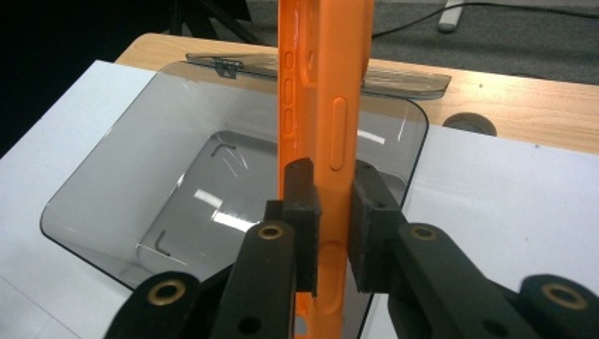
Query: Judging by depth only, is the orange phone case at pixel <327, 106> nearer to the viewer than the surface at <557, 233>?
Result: Yes.
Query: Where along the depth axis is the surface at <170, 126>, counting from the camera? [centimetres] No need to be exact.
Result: 31 cm.
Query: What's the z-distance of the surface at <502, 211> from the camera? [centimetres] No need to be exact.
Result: 24 cm.
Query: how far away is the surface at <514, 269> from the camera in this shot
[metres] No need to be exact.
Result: 0.22 m.
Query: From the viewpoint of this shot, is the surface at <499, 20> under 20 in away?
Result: No.
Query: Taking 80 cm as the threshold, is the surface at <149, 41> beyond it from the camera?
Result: No.
